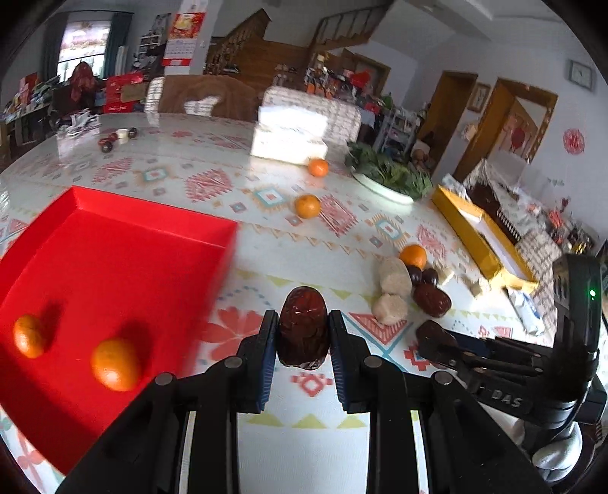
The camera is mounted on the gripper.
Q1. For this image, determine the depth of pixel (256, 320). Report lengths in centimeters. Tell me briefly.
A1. The depth is 17.7 cm.

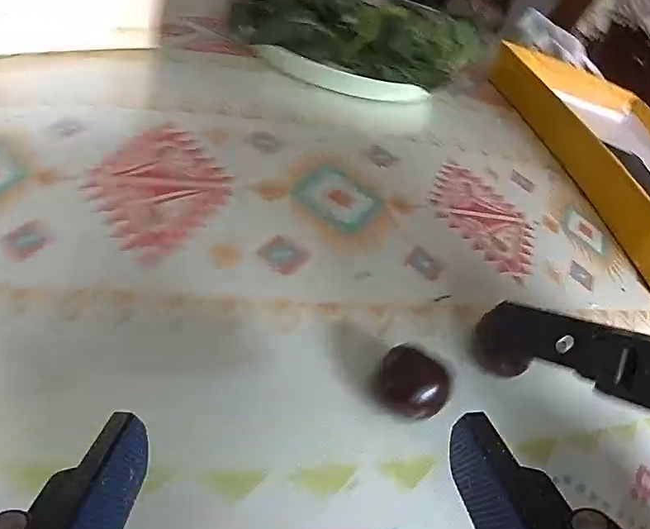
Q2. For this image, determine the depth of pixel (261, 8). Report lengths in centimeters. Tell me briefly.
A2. The depth is 36.5 cm.

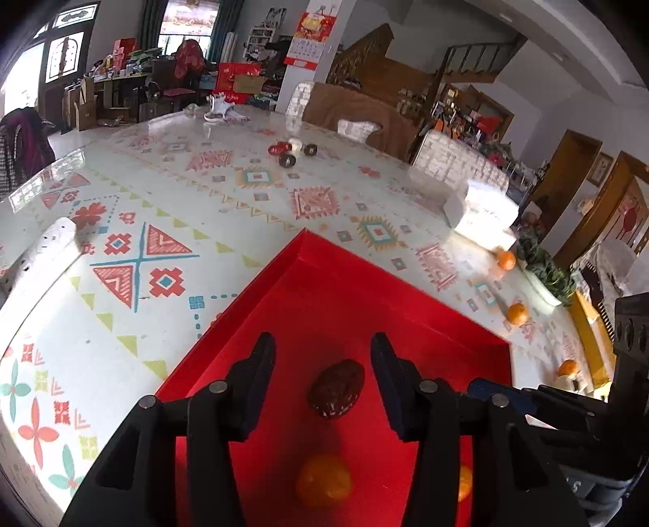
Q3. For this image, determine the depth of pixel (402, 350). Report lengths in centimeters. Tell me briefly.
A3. The depth is 19.6 cm.

